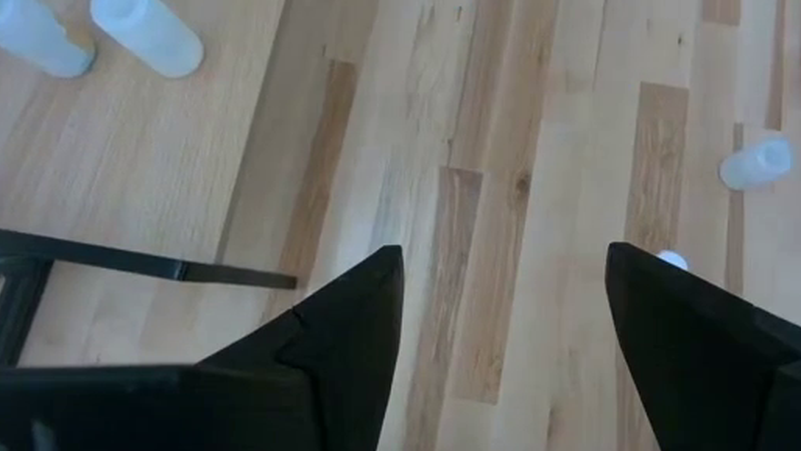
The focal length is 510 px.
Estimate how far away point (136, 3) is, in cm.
26.7
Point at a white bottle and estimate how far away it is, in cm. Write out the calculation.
Pixel: (2, 13)
Opposite edges: (11, 52), (40, 2)
Size in pixels = √((40 − 11)² + (52 − 2)²) = 58 px
Real size ≈ 3.3 cm
Distance from the camera = focal length × real size / size in pixels = 510 × 3.3 / 58 = 29.0 cm
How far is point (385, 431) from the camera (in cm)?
40.9
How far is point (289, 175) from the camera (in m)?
0.458
